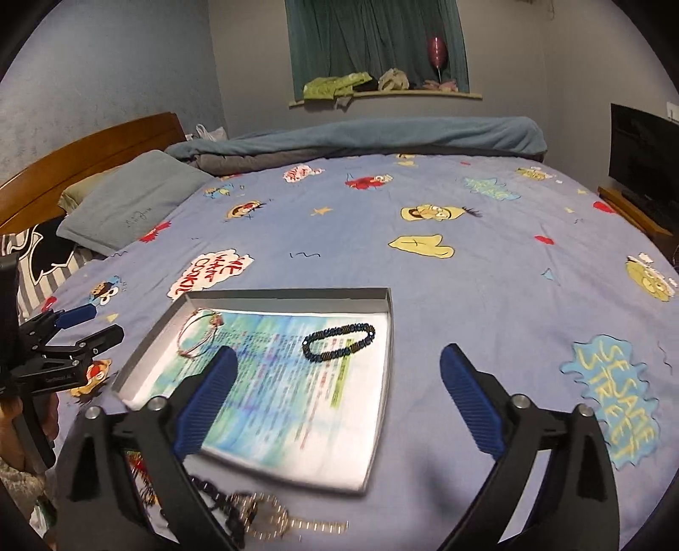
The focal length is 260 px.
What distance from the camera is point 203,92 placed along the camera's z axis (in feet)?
5.171

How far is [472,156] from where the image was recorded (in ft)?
2.834

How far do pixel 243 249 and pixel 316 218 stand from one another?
164 millimetres

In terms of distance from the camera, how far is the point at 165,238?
60.1cm

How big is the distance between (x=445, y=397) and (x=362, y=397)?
7.1 cm

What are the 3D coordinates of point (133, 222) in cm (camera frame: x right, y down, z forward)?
(-67.1, -18.4, 66.0)

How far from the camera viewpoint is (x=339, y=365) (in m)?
0.239

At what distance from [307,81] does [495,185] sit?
2.031m

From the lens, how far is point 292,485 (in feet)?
0.482

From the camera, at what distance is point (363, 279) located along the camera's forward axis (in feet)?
1.122

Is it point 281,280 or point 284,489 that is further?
point 281,280

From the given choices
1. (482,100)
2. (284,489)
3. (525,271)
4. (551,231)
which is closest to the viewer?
(284,489)

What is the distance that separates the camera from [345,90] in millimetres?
1690

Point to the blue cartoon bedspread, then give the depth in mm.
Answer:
[488, 297], 269 mm

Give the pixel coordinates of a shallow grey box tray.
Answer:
(297, 293)

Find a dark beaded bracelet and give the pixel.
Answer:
(340, 341)

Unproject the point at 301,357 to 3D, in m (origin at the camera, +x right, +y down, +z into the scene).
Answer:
(-0.035, 0.080, 0.255)

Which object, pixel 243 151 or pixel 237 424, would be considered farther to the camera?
pixel 243 151

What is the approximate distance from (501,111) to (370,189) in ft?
6.376

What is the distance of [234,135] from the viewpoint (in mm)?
2079

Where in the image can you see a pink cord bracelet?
(197, 335)
